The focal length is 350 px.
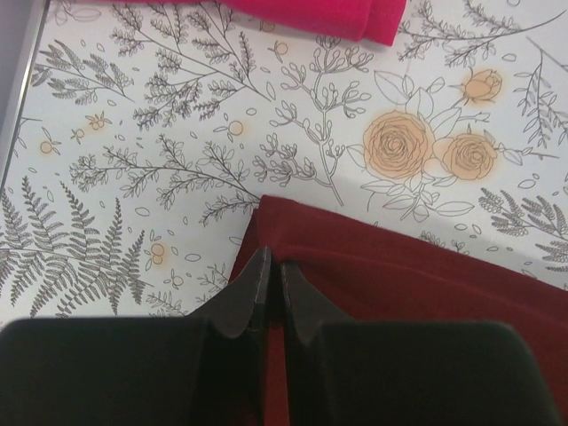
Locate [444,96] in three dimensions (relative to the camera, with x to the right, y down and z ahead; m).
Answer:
(0.095, -0.068, 0.196)

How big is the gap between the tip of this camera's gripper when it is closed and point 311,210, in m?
0.06

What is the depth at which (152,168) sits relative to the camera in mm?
225

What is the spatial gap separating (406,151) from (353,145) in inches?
1.20

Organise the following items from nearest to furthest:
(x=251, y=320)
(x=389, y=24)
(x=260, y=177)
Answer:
(x=251, y=320)
(x=389, y=24)
(x=260, y=177)

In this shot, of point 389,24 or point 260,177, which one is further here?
point 260,177

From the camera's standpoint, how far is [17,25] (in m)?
0.25

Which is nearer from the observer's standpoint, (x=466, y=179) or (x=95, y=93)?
(x=466, y=179)

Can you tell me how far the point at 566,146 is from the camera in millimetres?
188

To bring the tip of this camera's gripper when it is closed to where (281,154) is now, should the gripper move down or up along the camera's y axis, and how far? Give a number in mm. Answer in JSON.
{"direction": "up", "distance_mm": 55}

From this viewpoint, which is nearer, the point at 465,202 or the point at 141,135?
the point at 465,202

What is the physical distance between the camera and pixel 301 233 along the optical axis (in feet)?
0.61

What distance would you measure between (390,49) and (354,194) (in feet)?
0.28

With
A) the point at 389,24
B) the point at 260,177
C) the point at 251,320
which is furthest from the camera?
the point at 260,177

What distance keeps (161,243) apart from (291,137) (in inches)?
4.24

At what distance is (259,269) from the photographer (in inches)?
4.66

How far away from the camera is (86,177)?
233 millimetres

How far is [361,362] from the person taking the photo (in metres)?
0.03

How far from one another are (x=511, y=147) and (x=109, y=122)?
0.804 ft

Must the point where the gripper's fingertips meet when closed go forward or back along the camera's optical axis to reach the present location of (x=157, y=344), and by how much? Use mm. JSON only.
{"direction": "back", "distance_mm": 117}

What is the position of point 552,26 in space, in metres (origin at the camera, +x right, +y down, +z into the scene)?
(0.148, -0.102, 0.186)

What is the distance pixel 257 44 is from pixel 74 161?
0.473ft

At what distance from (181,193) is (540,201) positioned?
21.0 centimetres

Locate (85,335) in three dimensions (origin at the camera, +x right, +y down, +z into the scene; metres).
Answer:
(-0.018, 0.011, 0.033)

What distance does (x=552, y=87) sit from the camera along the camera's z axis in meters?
0.19

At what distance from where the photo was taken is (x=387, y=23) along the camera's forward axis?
0.18 meters

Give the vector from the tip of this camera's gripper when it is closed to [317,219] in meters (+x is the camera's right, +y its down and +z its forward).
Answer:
(0.023, -0.016, 0.040)
